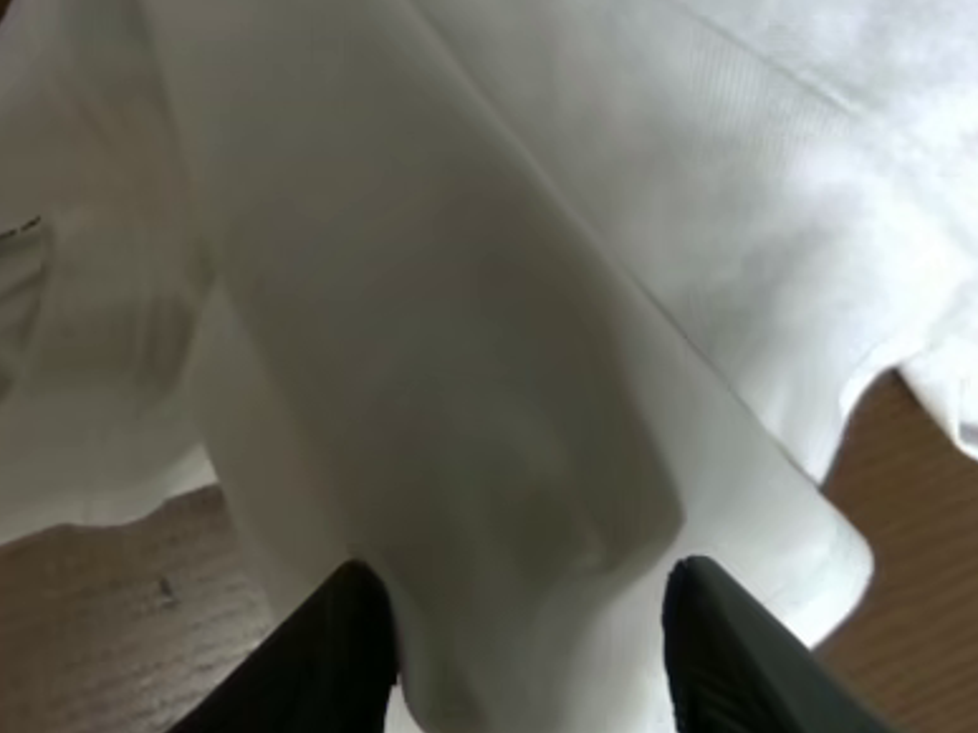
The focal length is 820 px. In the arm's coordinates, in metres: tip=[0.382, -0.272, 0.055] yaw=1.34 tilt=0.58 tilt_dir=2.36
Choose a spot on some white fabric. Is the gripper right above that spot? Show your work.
White fabric: at (521, 155)
Where the gripper would land: (526, 599)
Offset right in the image ≈ -0.003 m
Offset up in the image ≈ 0.050 m
Image right, in the arm's axes = (cos(yaw), sin(yaw)) = (cos(1.34), sin(1.34)) = (0.229, 0.973)
Image up, in the arm's axes = (-sin(yaw), cos(yaw)) = (-0.973, 0.229)
Move = offset right * image right + offset up * image up = -0.003 * (0.229, 0.973) + 0.050 * (-0.973, 0.229) = (-0.049, 0.009) m
Target = tip + move = (0.382, -0.272) + (-0.049, 0.009) = (0.333, -0.263) m
Length of the move = sqrt((-0.049)^2 + 0.009^2) = 0.050 m
Lined up (within 0.02 m)? 0.050 >= 0.02, so no
